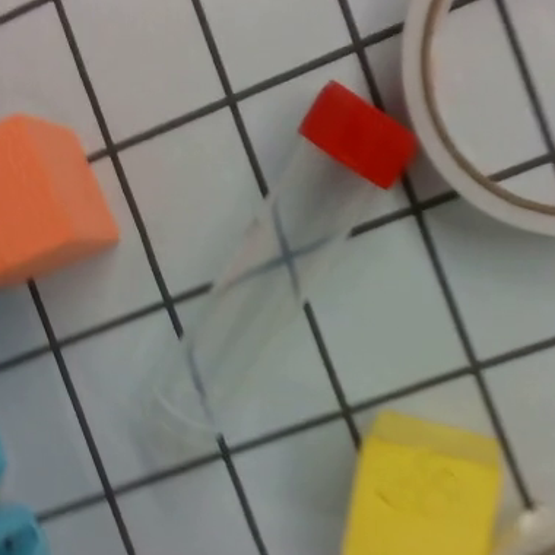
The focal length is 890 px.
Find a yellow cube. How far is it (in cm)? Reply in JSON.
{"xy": [430, 479], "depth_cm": 22.5}
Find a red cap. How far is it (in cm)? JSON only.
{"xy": [352, 130], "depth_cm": 23.7}
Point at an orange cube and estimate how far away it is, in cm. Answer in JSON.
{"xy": [15, 202], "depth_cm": 24.4}
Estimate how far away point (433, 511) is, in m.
0.226
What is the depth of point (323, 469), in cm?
26.8
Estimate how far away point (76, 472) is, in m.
0.285
